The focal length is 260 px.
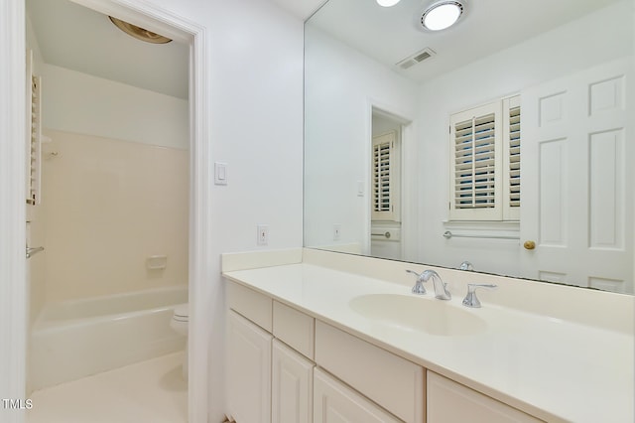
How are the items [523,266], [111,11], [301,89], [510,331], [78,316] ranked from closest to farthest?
1. [510,331]
2. [523,266]
3. [111,11]
4. [301,89]
5. [78,316]

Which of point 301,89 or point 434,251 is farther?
point 301,89

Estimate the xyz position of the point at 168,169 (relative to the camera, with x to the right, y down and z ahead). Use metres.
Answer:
(-1.57, -0.44, 2.75)

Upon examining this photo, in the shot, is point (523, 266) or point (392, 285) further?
point (392, 285)

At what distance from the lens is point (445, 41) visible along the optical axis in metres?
1.14

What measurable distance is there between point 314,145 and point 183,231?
6.28ft

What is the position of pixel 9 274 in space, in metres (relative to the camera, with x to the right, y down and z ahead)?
(-1.11, 0.23, 0.94)

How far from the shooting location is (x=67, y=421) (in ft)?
4.60

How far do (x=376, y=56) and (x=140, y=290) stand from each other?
2.83 metres

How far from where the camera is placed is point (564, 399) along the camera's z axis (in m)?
0.43

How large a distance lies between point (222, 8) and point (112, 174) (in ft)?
6.20

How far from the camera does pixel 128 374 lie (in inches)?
72.1

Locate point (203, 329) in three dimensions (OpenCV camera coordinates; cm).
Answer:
(-58, 60, 134)

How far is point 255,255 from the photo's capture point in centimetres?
149

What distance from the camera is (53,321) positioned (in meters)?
1.94

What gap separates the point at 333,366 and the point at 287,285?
428mm

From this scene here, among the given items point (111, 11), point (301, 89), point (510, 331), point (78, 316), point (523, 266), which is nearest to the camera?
point (510, 331)

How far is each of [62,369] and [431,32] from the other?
9.60ft

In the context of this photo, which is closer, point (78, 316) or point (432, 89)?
point (432, 89)

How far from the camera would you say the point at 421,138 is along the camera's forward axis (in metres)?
1.21

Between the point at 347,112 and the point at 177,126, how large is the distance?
2.07 metres

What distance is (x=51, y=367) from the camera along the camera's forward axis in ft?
5.56

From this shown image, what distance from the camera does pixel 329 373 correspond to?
812 mm
